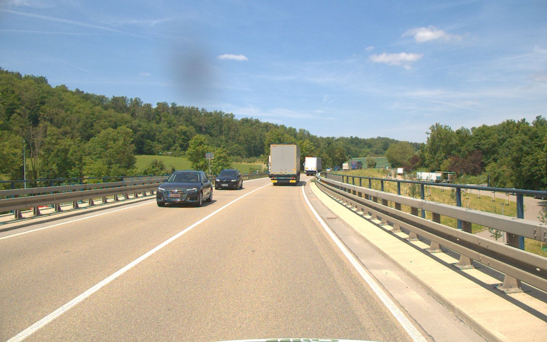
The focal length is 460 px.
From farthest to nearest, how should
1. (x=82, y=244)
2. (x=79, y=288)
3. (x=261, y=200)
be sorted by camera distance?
(x=261, y=200) > (x=82, y=244) > (x=79, y=288)

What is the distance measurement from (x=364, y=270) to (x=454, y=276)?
1.44 m

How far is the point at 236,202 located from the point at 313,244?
12.9m

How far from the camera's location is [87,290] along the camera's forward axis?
5904 millimetres

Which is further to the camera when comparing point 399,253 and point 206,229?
point 206,229

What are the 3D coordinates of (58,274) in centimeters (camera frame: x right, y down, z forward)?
(-326, 150, 683)

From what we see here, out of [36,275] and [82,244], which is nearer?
[36,275]

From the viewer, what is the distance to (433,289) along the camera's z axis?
5.87 m

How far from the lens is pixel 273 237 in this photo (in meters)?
10.8

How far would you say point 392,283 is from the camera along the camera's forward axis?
6.41 metres

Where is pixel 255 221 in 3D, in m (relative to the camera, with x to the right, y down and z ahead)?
(-0.70, 1.55, 14.16)

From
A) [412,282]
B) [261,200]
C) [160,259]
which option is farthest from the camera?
[261,200]

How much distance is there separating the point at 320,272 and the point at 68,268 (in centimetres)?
390

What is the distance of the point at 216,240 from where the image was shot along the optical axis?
33.1 feet

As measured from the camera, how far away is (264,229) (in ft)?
39.9

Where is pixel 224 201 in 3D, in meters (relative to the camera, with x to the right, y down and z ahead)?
(-2.59, 1.55, 22.30)

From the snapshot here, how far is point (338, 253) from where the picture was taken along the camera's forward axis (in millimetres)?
8696

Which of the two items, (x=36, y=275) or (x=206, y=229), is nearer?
(x=36, y=275)

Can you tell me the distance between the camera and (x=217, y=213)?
16.5 metres

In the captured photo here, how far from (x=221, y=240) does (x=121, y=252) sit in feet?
7.48

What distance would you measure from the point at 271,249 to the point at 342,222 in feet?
17.2

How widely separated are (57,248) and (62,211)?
297 inches

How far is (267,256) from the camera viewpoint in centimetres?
837
